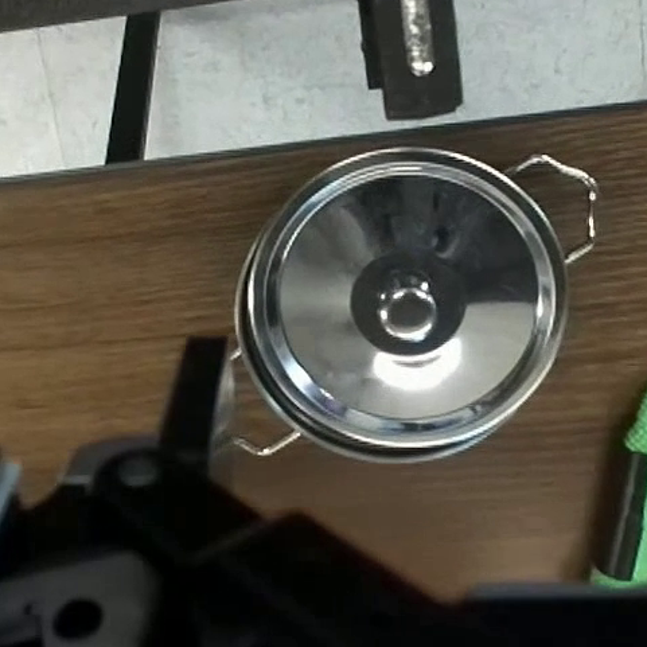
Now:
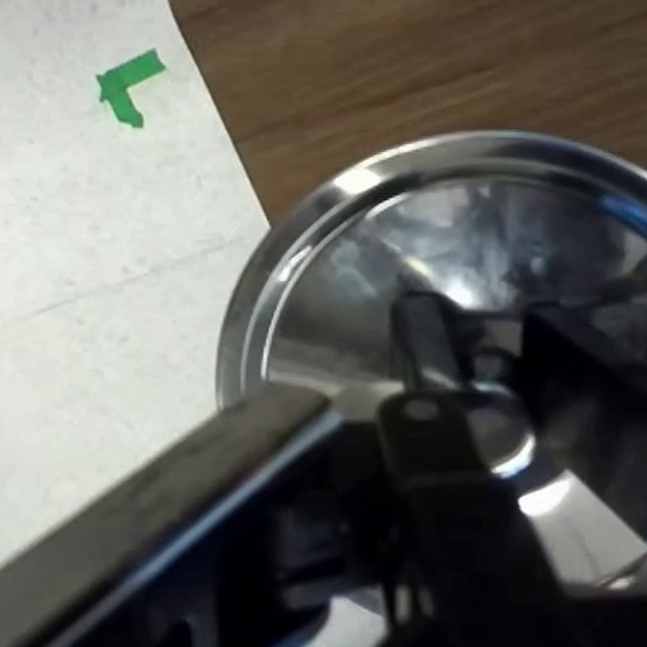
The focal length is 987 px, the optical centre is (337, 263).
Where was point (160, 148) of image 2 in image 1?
out of view
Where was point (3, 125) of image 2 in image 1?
out of view
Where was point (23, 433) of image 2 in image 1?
out of view
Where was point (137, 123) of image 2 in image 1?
out of view
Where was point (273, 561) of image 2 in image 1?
on the gripper
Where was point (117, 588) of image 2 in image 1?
on the gripper
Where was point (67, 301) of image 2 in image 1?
out of view
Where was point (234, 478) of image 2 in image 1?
on the gripper
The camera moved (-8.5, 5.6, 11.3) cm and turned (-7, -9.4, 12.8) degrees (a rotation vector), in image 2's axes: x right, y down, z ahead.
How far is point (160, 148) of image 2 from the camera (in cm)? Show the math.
In image 1: out of view, so can't triangulate
Estimated depth ≈ 102.1 cm
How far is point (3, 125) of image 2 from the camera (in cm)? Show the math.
In image 1: out of view, so can't triangulate
Estimated depth ≈ 103.3 cm
